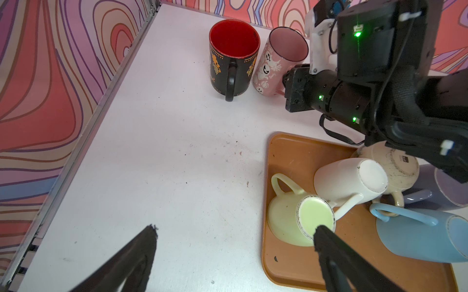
Q: Turning the camera which way, right or left, would succeed in moving the speckled cream mug at (397, 167) toward the centre of the frame?
A: right
Q: Moving the white mug at (346, 179) the least distance sideways to touch a side border, which border, left or right, would it touch?
A: right
Q: In a frame centered on the speckled cream mug at (397, 167) with image x pointing right, is the x coordinate of the black mug at (228, 66) negative or positive?
A: negative
Q: A guess about which side of the black mug at (228, 66) the blue mug at (417, 235) is on turned out incorrect. Which side was guessed, left or right?
A: left
Q: Which would a tape measure from the camera show a bigger reading for, the green mug at (298, 222) or the pink mug at (276, 66)?
A: the pink mug
Q: To wedge a folded napkin into the gap between the blue mug at (417, 235) and the green mug at (298, 222), which side of the green mug at (298, 222) should it go against, from the camera's view: right or left?
A: right
